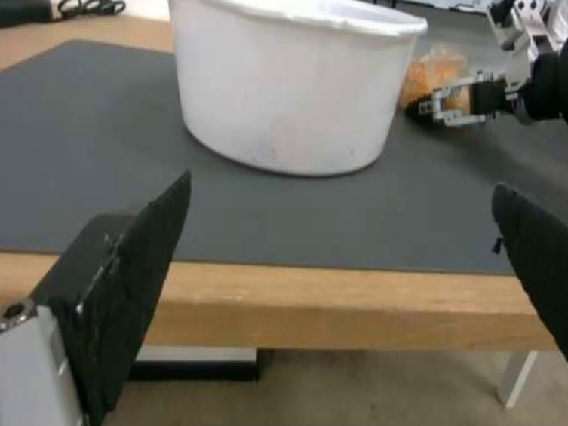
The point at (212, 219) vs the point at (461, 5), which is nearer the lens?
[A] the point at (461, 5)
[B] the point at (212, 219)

[B] the point at (212, 219)

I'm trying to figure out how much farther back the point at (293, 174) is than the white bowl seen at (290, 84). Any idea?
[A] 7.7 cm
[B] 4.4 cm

[B] 4.4 cm

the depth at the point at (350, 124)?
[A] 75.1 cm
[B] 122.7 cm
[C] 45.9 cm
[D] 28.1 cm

[D] 28.1 cm

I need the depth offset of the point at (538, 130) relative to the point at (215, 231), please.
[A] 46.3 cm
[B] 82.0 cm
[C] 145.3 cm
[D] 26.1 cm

[D] 26.1 cm

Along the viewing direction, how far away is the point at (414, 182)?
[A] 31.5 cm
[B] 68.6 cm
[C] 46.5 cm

[A] 31.5 cm

